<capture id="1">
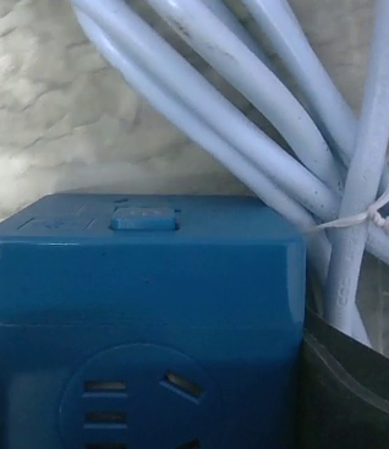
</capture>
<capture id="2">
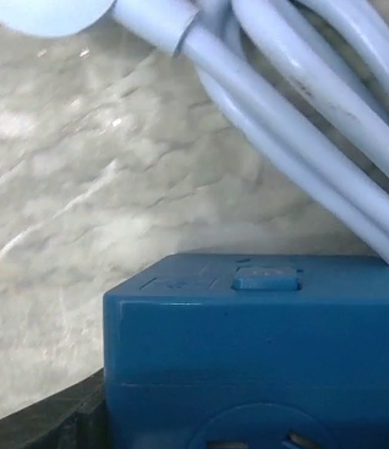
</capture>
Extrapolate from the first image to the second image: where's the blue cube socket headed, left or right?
right
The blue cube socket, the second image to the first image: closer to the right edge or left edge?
left edge
